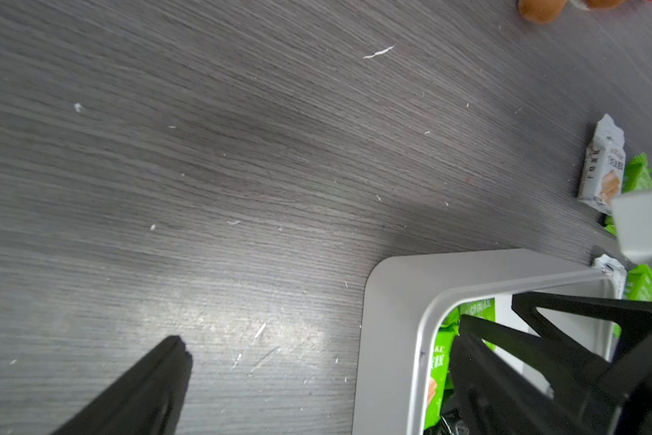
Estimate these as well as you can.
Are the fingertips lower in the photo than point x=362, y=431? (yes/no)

No

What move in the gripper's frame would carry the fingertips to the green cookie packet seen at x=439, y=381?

Right by 3.3 in, down by 3.7 in and forward by 1.9 in

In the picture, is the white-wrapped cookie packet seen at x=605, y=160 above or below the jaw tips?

Above

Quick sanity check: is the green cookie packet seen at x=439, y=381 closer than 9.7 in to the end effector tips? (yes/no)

Yes

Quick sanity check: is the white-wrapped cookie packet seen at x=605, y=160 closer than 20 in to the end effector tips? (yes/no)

Yes

